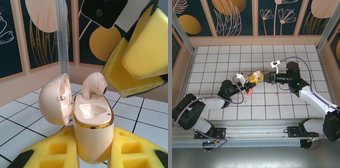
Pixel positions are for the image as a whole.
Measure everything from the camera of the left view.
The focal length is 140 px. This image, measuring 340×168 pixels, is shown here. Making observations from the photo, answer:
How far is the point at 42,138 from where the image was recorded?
0.397m

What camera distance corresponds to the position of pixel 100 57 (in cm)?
74.0

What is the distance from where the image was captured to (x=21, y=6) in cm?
57.4

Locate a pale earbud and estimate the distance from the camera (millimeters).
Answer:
(94, 84), 90 millimeters

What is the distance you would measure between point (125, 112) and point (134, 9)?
427mm

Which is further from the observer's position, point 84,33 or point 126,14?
point 84,33

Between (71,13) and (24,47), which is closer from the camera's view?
(24,47)

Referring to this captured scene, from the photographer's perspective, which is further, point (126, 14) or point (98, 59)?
point (98, 59)

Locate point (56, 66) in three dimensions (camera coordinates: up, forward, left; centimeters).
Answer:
(10.2, 82.8, 16.0)

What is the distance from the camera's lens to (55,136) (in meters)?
0.074

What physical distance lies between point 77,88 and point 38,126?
0.335 m

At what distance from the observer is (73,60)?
0.827 m

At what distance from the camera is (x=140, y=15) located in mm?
122

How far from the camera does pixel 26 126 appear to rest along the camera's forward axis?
17.51 inches

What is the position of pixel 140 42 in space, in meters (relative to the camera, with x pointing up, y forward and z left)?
(0.024, 0.079, -0.033)

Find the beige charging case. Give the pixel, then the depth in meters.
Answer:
[92,122], 0.066 meters

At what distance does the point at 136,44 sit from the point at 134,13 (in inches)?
3.56

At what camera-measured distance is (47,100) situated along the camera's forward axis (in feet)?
0.234

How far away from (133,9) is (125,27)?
0.022 m
